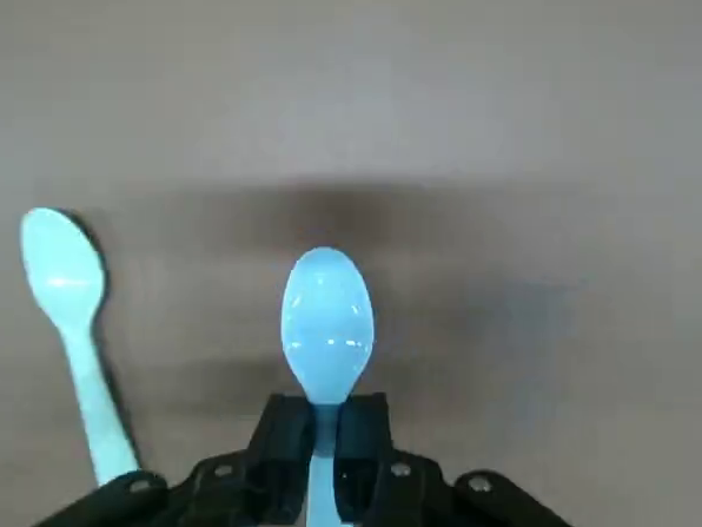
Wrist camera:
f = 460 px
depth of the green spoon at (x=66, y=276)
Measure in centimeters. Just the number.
20.3
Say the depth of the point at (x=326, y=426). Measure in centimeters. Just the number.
13.8
